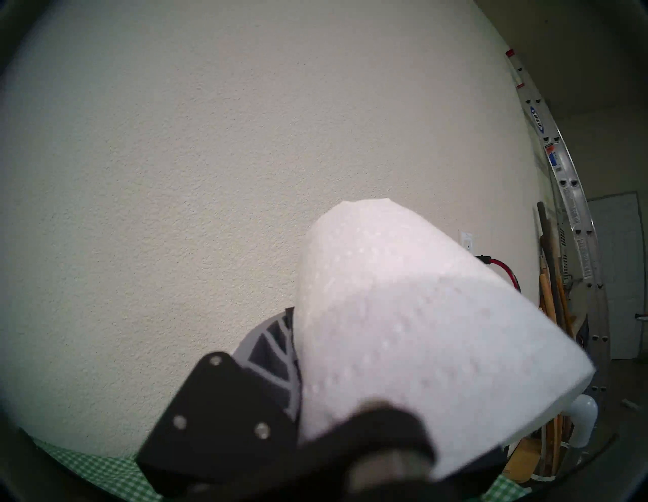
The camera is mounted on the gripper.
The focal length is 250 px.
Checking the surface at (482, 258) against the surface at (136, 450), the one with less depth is the surface at (136, 450).
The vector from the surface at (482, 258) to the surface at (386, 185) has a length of 328 millimeters.
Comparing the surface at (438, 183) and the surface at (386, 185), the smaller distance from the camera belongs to the surface at (386, 185).
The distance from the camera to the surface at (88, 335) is 202 millimeters.
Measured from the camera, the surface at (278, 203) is 336 millimeters away.
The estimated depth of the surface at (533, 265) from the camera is 1015 millimeters.
